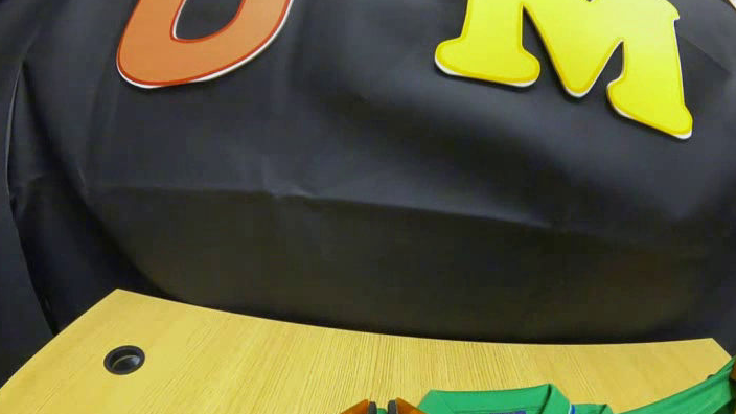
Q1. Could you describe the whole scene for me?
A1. A wood-grain desk with a round black hole fitting near its left corner stands in front of a wrinkled black covering. Big orange and yellow letters, partly cut off at the top, are fixed to the covering. At the bottom, a green piece of clothing with a collar is partly in view, along with the orange and dark tips of what looks like a gripper.

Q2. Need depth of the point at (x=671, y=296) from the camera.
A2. Roughly 32.8 cm from the viewpoint.

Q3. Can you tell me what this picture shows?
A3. It shows a light wood-grain desk with a green garment at its near edge, in front of a black backdrop with large colorful letters on it.

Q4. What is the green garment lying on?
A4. The light wooden desk

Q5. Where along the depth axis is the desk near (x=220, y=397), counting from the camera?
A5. Roughly 23.5 cm from the viewpoint.

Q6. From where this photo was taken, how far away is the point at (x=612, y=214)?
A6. Estimated at 29.0 cm.

